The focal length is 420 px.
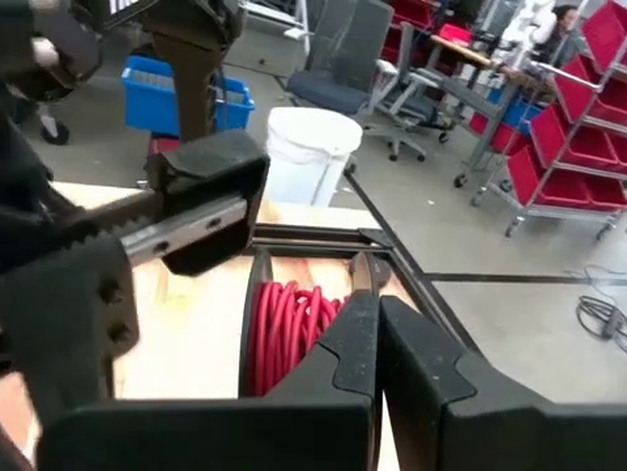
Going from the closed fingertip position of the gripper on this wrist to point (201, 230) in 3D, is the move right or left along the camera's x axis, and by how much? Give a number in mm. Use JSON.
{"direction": "left", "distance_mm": 51}

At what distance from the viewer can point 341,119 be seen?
2044 millimetres

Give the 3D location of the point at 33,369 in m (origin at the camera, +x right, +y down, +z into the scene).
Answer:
(-0.057, 0.027, 0.089)

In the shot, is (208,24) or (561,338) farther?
(561,338)

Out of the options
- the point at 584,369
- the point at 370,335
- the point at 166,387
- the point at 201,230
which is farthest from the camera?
the point at 584,369

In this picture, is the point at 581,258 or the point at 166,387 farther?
the point at 581,258

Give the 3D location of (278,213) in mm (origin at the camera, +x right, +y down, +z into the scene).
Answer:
(-69, -43, 864)

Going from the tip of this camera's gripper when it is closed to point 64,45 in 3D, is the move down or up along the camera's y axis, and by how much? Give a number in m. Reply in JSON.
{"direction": "up", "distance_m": 0.100}

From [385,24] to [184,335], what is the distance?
110.51 inches

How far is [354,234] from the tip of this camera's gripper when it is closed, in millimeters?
741

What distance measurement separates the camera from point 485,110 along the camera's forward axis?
132.79 inches

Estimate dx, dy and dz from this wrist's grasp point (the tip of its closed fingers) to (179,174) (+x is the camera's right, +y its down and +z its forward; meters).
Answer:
(-0.053, -0.036, 0.010)

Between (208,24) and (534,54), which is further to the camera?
(534,54)

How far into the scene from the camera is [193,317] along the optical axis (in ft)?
1.920

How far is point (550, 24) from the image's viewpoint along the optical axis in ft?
9.342

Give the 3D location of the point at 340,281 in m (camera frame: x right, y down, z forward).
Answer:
(0.047, 0.081, 0.738)

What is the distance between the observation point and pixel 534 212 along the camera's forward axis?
9.799ft

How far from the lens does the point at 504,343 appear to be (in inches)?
78.22

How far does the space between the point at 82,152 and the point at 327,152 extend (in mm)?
1362

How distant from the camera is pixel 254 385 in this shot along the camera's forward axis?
0.111 metres

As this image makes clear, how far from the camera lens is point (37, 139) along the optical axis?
229.0 centimetres

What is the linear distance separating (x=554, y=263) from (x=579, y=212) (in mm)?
565

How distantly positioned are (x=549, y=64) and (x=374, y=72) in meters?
1.286

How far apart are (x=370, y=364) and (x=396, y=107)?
146.05 inches

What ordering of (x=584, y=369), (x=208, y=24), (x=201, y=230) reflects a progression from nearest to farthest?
(x=201, y=230) < (x=208, y=24) < (x=584, y=369)

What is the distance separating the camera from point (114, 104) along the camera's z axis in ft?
9.524

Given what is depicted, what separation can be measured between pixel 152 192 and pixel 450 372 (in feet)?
0.310
